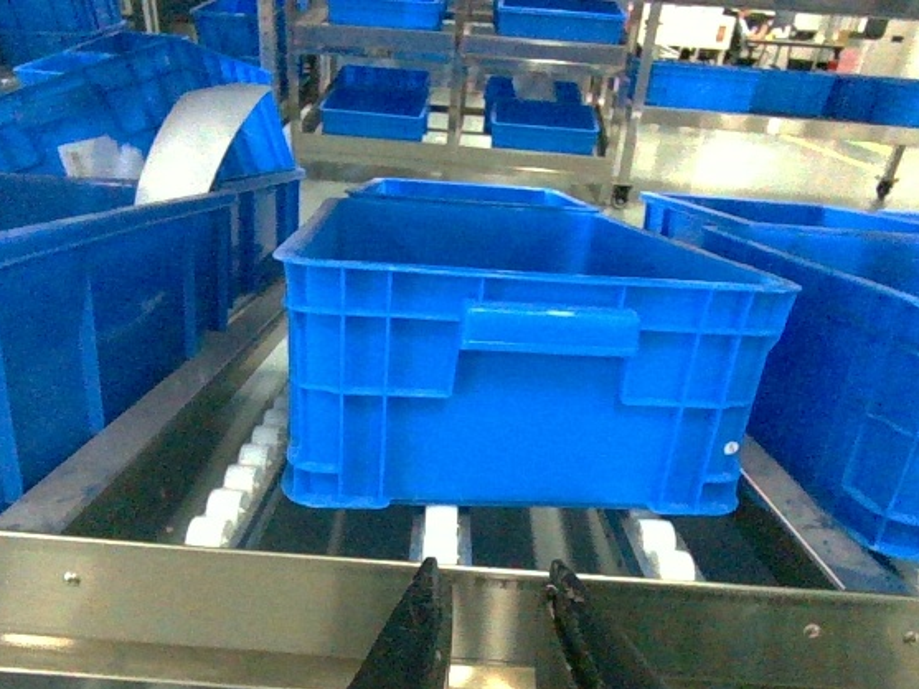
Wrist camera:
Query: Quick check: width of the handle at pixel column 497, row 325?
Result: 26mm
